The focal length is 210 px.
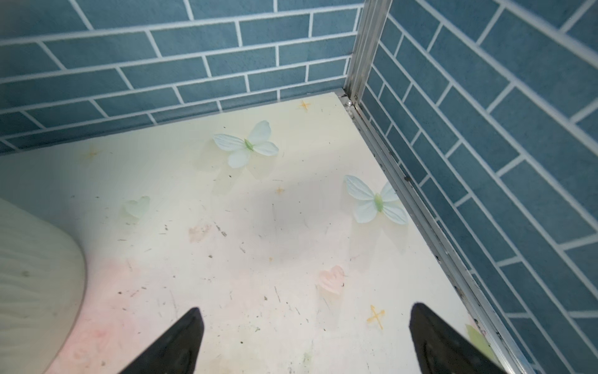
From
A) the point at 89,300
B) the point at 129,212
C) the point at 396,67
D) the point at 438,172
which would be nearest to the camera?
the point at 89,300

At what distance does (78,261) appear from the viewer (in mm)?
271

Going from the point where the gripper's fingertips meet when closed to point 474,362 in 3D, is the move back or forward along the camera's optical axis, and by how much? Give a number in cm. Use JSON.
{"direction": "back", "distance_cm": 3.2}

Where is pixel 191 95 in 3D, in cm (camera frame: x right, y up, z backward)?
(-21.4, 17.8, -39.8)

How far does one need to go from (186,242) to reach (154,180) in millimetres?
118

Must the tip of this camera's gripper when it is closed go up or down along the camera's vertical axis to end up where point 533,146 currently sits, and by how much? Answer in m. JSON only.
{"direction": "up", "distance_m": 0.103}

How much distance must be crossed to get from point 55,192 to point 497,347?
0.641 metres

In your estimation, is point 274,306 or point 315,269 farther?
point 315,269

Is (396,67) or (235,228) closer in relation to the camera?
(235,228)

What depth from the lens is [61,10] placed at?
261 millimetres

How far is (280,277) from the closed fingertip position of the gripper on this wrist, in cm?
19.5

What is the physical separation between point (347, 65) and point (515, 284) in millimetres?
469

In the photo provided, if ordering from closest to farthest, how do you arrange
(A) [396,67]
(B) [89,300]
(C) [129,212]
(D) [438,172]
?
(B) [89,300] < (C) [129,212] < (D) [438,172] < (A) [396,67]

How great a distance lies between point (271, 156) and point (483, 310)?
38.5 centimetres

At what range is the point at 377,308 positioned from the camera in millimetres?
271

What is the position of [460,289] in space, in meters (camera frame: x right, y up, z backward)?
(0.230, -0.128, -0.310)

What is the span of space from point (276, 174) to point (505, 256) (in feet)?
1.158

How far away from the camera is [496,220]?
29.4cm

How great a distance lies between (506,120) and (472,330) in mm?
248

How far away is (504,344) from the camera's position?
0.272 m

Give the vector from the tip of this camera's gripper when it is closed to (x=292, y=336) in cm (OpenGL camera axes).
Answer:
(-1.3, -10.5, -15.6)

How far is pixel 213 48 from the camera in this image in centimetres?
34.8

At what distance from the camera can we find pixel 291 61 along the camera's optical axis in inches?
16.36

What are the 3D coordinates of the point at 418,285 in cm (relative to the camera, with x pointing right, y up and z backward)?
(15.6, -11.5, -28.9)

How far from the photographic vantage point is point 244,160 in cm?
36.4

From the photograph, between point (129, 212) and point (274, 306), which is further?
point (129, 212)

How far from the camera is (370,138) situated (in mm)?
428
